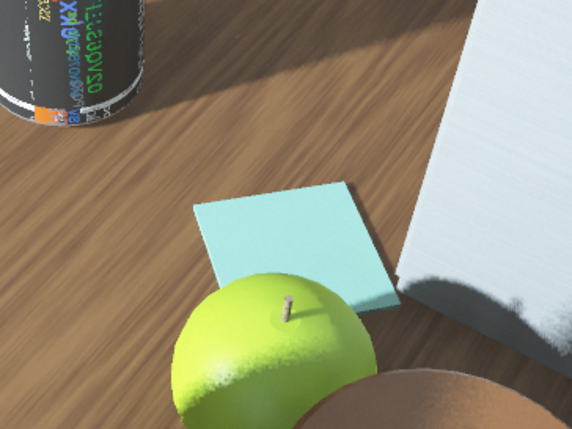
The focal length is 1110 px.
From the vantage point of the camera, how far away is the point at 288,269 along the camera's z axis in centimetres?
41.6

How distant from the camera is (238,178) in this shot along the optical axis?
0.447 m

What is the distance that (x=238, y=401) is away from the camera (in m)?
0.321

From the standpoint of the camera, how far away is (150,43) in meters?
0.496

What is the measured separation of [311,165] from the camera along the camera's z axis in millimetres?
456

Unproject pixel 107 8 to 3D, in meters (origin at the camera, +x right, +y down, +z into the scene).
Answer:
(-0.067, -0.077, 0.413)

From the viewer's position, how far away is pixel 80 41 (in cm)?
41.8

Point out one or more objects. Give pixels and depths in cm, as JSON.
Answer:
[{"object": "tile", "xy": [299, 242], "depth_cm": 42.5}]

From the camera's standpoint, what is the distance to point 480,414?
0.846 ft

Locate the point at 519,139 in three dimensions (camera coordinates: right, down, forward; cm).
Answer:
(7.2, -2.3, 34.3)

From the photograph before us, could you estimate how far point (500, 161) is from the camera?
0.353 m
